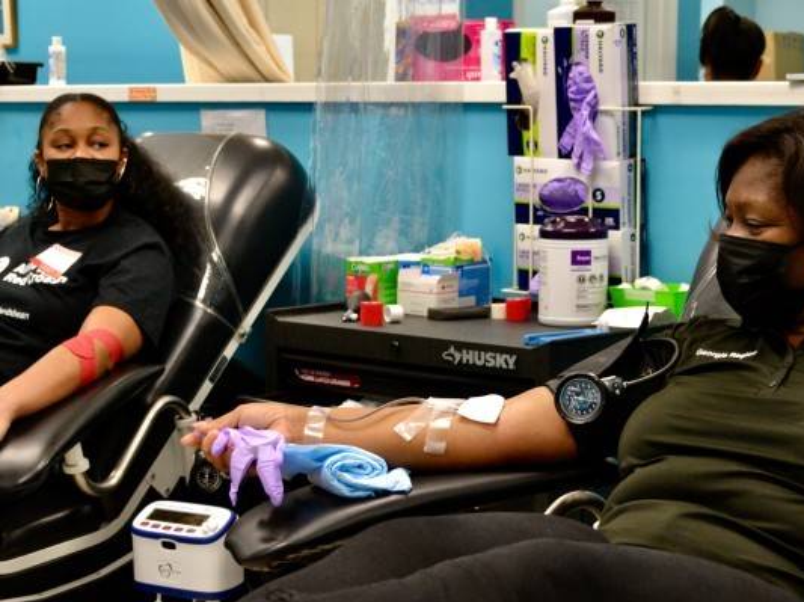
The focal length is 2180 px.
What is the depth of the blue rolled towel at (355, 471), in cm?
289.9
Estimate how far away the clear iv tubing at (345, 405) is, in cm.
329.8
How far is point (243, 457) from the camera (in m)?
2.992
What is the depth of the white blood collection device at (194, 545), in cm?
354.8
